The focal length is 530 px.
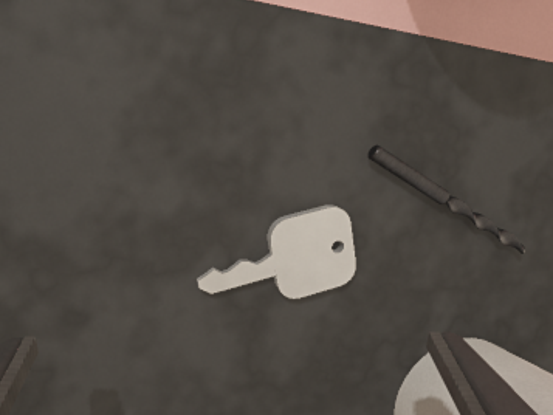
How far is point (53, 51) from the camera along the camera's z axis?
12.4 cm

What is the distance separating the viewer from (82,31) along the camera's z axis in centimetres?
12.5

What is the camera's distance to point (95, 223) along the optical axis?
0.138 m

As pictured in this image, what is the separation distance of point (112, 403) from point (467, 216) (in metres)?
0.120

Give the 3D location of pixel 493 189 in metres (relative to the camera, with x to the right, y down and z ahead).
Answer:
(0.069, -0.006, 0.176)

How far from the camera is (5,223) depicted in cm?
13.0

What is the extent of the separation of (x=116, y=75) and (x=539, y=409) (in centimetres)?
13.8

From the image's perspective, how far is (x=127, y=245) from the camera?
0.466 feet

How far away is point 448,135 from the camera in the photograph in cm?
16.6

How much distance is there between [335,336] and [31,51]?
119 millimetres

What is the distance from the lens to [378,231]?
166 mm

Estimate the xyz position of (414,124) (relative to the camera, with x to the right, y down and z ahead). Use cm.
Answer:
(4.1, -2.5, 16.1)

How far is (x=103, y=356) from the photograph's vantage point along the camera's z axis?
0.484 ft
